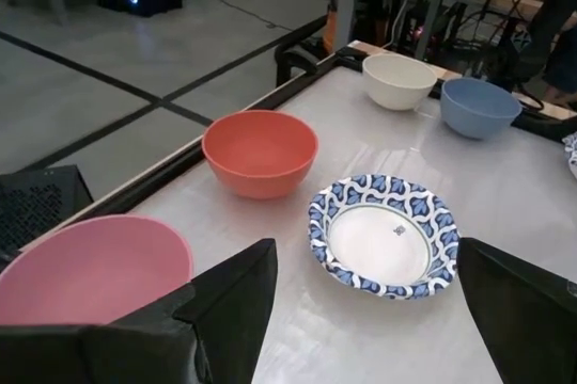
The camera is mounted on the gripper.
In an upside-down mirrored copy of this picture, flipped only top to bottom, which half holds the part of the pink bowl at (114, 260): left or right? left
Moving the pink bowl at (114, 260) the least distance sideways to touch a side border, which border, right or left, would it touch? left
